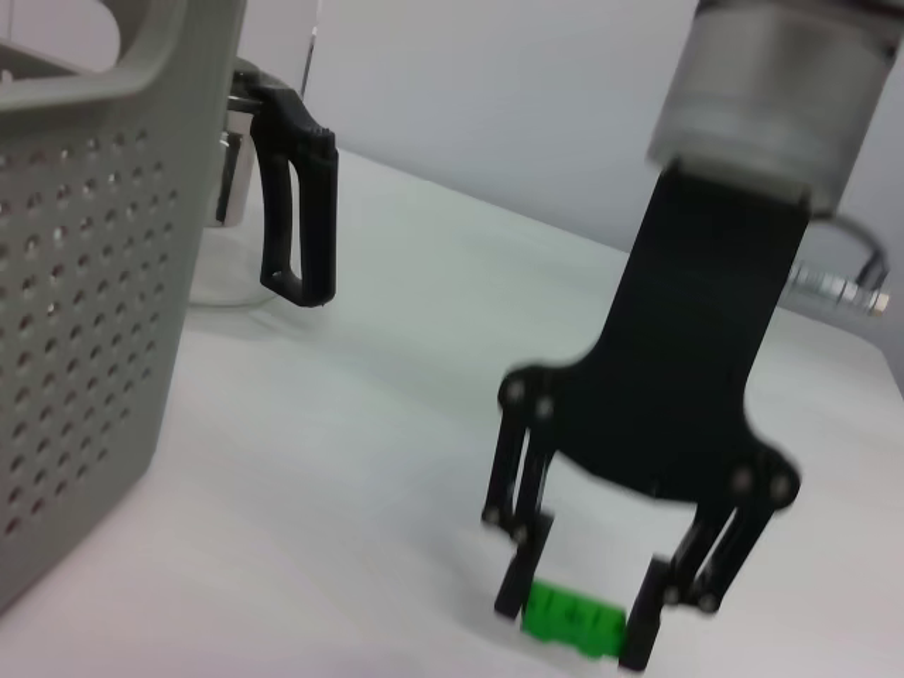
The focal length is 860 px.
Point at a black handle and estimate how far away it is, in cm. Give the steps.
Pixel: (287, 134)
Opposite edges: (290, 89), (305, 306)
Size in pixels = sqrt((305 - 290)**2 + (306 - 89)**2) = 218 px
Physical size ~ 11.0 cm
Depth = focal length * physical size / size in pixels = 860 * 11.0 / 218 = 43.4 cm
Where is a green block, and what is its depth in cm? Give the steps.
Pixel: (562, 615)
Opposite edges: (526, 605), (623, 638)
Size in pixels = sqrt((623 - 526)**2 + (638 - 605)**2) = 102 px
Physical size ~ 3.2 cm
Depth = focal length * physical size / size in pixels = 860 * 3.2 / 102 = 27.0 cm
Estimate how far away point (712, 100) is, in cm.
22.4
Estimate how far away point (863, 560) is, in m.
0.425
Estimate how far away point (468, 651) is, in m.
0.293
